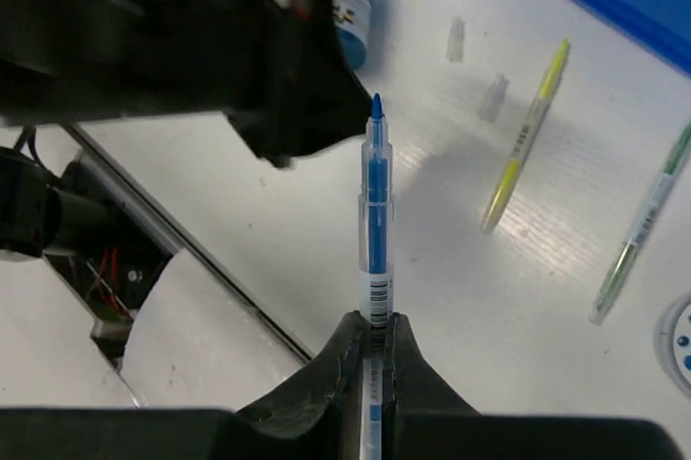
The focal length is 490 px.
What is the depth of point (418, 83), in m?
0.380
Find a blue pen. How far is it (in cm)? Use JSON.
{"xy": [375, 201], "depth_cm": 12.3}
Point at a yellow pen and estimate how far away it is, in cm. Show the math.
Pixel: (539, 106)
Endpoints: (485, 232), (568, 41)
Size in the image = sqrt((568 - 485)^2 + (232 - 41)^2) = 208 px
Actual size: about 14.4 cm
Distance = focal length * actual size / size in the image = 490 * 14.4 / 208 = 33.9 cm
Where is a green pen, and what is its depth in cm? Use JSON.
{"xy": [660, 191], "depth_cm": 29.4}
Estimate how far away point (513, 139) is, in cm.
34.3
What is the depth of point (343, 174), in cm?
39.7
